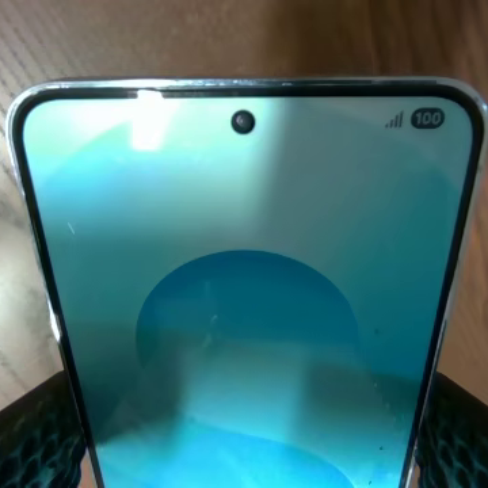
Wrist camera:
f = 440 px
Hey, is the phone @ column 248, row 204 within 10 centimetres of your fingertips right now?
Yes.
